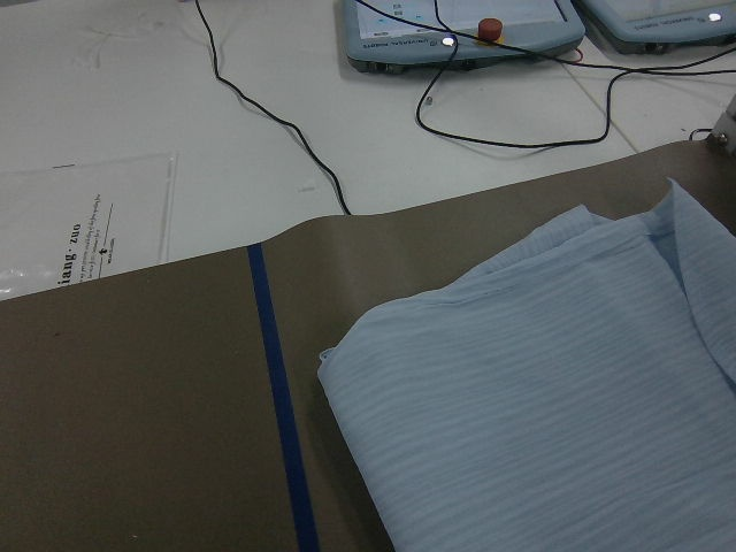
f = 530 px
What is the depth value of the spot at [707, 414] in centimeters? Answer: 29.6
Depth reading at the spot at [143, 184] in centimeters? Answer: 57.4
For the spot at [462, 314] and the spot at [567, 89], which is farther from the camera? Answer: spot at [567, 89]
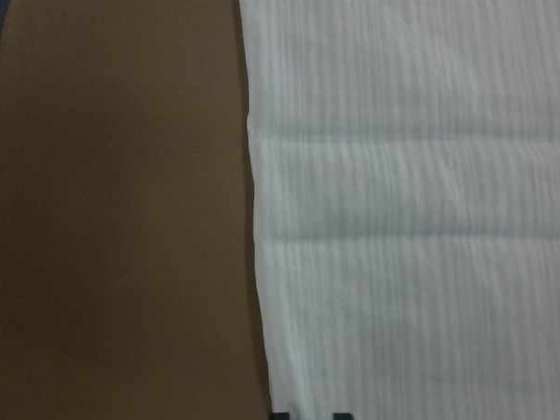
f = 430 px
What is the depth value of the spot at [110, 54] in centimeters? Answer: 18.8
Depth reading at the spot at [38, 105] in centimeters? Answer: 18.5
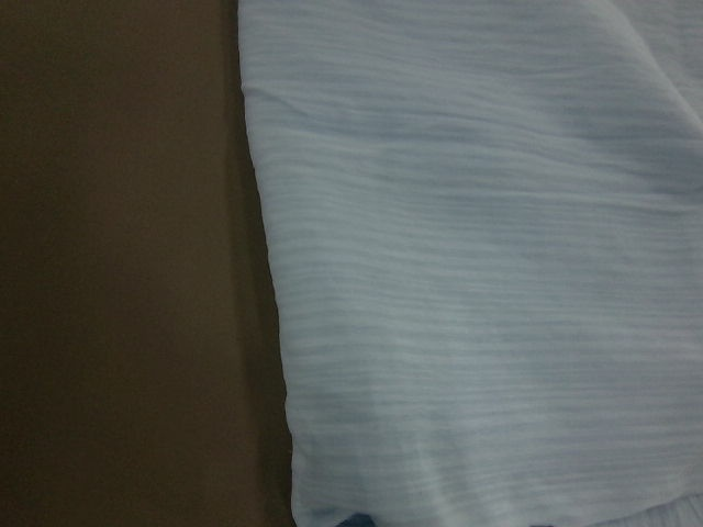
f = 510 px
What is the depth value of the spot at [152, 311] in centimeters? Answer: 17.9
Depth reading at the spot at [132, 467] in centimeters? Answer: 16.8
